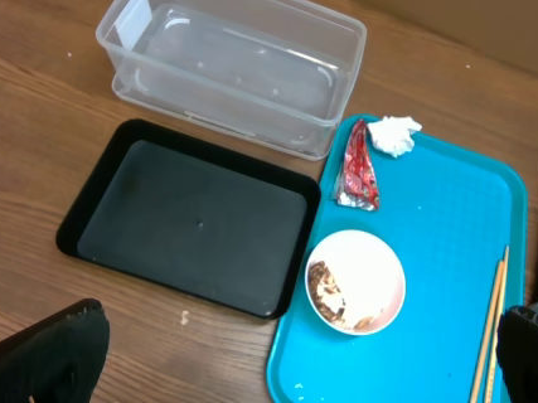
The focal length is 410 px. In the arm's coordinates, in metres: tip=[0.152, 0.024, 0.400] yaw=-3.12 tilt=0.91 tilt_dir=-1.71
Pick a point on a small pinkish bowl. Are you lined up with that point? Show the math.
Small pinkish bowl: at (349, 249)
Where the gripper would land if it went straight down: (226, 355)
Offset right in the image ≈ 0.140 m
Offset up in the image ≈ 0.124 m
Image right, in the arm's axes = (cos(yaw), sin(yaw)) = (cos(-3.12), sin(-3.12)) = (-1.000, -0.022)
Image up, in the arm's axes = (-sin(yaw), cos(yaw)) = (0.022, -1.000)
Move = offset right × image right + offset up × image up = 0.140 × (-1.000, -0.022) + 0.124 × (0.022, -1.000) = (-0.137, -0.127) m
Target = tip + move = (0.152, 0.024) + (-0.137, -0.127) = (0.015, -0.103) m
Distance to move = √((-0.137)² + (-0.127)²) = 0.187 m
Lined up (within 0.02 m)? 0.187 ≥ 0.02, so no
